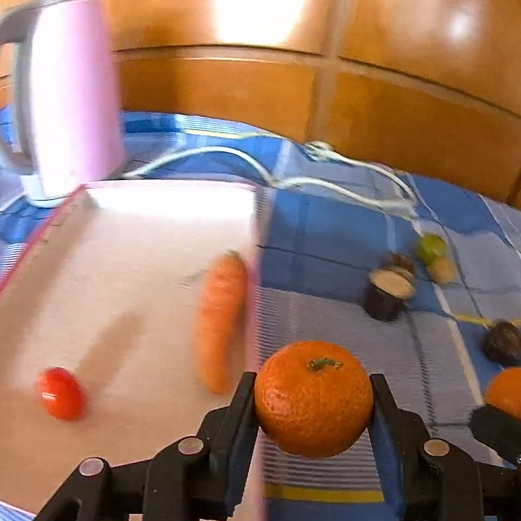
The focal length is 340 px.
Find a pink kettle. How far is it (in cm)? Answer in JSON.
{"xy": [66, 87], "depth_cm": 21.9}
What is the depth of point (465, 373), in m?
0.22
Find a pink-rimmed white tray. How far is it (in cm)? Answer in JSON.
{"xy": [99, 298], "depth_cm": 20.7}
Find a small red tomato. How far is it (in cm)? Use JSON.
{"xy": [60, 390], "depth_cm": 12.7}
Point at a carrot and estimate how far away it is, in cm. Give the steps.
Position in the image: (224, 288)
Edge pixels: (197, 317), (235, 324)
Size in the image = sqrt((235 - 197)^2 + (324 - 317)^2) = 39 px
Physical size: about 2.2 cm
Depth = focal length * physical size / size in the image = 340 * 2.2 / 39 = 19.2 cm
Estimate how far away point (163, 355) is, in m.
0.18
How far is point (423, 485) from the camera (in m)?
0.07
